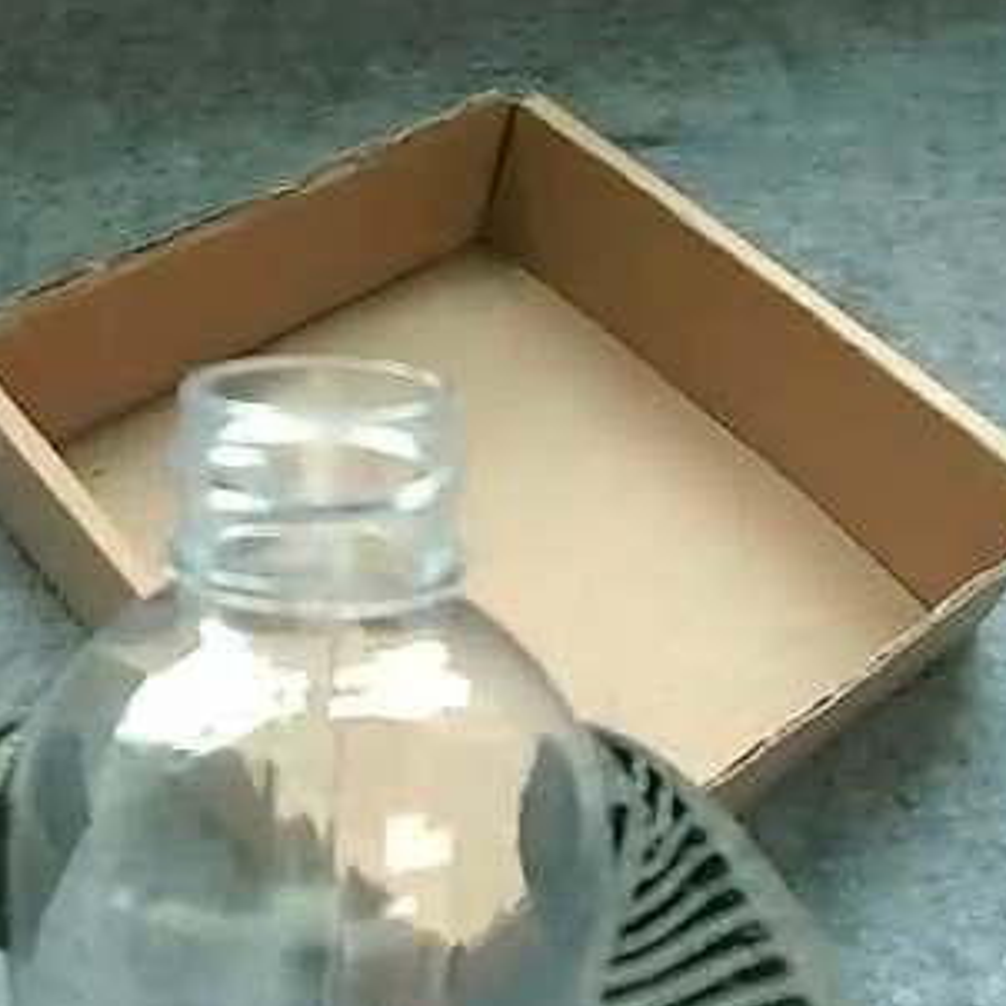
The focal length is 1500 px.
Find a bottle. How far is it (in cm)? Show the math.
Location: (308, 974)
Edges: (11, 811), (604, 811)
Size in the image = 604 - 11 = 593 px
True size ≈ 4.3 cm
Depth = focal length · true size / size in the image = 1500 · 4.3 / 593 = 10.9 cm
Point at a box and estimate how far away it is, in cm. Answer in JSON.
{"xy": [737, 517], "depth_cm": 32.6}
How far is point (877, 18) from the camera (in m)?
0.46
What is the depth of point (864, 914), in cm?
27.1
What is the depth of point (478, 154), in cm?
36.0
